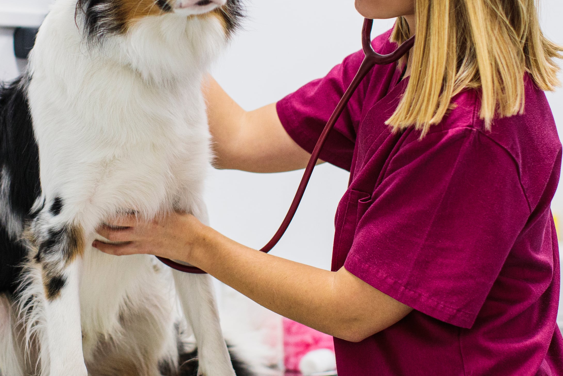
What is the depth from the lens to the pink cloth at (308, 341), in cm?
207.6
